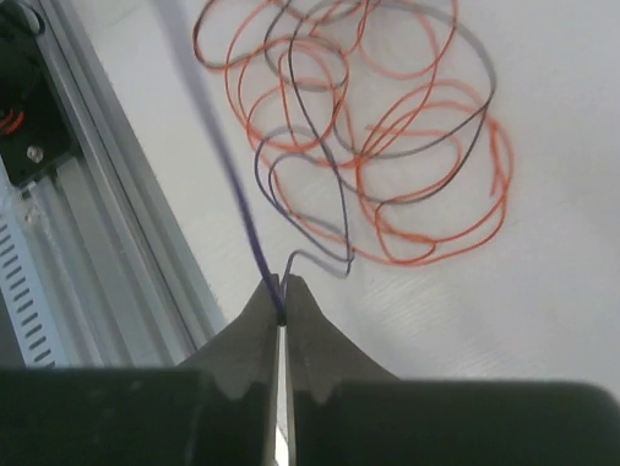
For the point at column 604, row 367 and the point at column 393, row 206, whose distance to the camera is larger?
the point at column 393, row 206
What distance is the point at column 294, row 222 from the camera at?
34.3 cm
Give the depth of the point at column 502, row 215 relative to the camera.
31.2 cm
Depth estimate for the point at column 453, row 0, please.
35.6 cm
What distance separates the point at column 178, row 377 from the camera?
3.3 cm
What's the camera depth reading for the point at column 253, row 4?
39.8 cm
